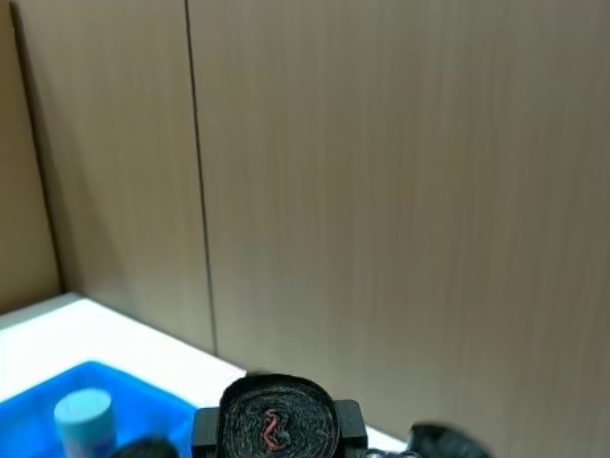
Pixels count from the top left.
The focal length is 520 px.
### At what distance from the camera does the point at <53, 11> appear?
73.0cm

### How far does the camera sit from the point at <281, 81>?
51.7cm

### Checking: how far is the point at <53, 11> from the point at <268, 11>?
40.5cm

